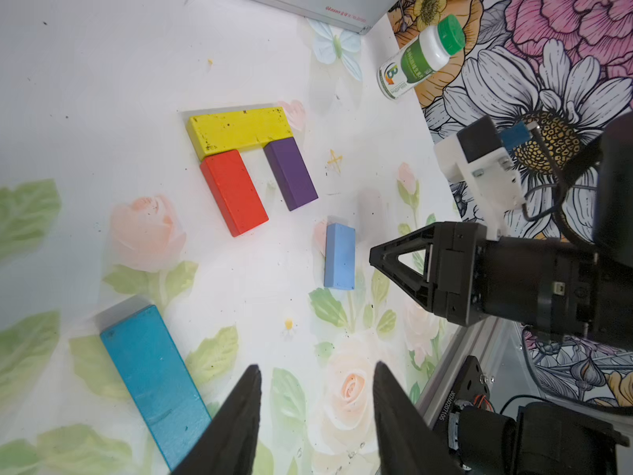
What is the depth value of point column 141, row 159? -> 18.9 centimeters
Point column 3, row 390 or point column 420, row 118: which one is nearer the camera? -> point column 3, row 390
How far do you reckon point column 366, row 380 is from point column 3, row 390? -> 26.1 centimeters
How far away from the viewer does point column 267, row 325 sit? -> 22.4 centimeters
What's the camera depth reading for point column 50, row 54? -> 16.7 centimeters
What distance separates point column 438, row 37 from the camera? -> 31.7 centimeters
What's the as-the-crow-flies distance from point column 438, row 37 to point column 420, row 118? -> 13.6 centimeters
